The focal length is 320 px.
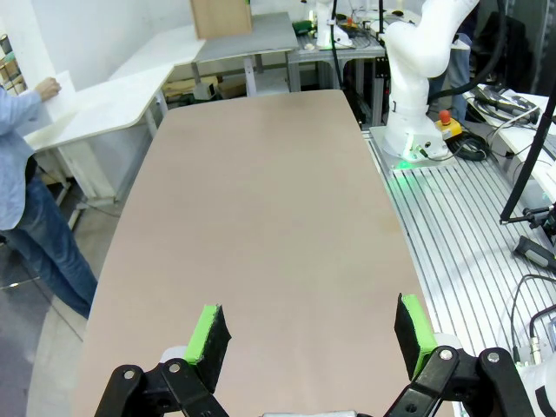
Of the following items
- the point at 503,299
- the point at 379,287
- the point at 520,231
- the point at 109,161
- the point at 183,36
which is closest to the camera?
the point at 379,287

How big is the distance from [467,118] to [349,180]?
2.354 meters

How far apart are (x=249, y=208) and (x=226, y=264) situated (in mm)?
141

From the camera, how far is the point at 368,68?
2076 mm

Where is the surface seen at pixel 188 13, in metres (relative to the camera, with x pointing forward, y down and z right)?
(2.713, -2.095, -0.962)

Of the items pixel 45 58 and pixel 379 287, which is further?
pixel 45 58

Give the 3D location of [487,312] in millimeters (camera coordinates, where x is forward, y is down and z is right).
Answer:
(557, 213, 451)

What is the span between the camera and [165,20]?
2.729 meters

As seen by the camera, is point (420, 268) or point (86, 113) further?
point (86, 113)

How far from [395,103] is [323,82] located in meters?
1.817

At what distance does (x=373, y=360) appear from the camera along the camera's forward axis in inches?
16.19

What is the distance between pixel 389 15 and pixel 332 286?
2.675m

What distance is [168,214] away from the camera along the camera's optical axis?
2.182ft

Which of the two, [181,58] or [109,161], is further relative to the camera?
[109,161]

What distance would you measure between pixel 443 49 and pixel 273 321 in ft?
2.321

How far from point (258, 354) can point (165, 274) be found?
0.237 metres

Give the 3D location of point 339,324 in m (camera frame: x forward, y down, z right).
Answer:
(0.459, 0.169, 0.090)

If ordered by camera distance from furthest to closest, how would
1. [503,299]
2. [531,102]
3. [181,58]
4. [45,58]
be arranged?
[181,58] > [45,58] > [531,102] > [503,299]

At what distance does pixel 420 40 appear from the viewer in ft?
2.036

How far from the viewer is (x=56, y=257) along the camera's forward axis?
3.473 ft

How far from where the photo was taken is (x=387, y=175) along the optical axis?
0.879 m

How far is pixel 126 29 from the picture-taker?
7.346ft

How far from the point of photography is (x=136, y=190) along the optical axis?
0.735 m
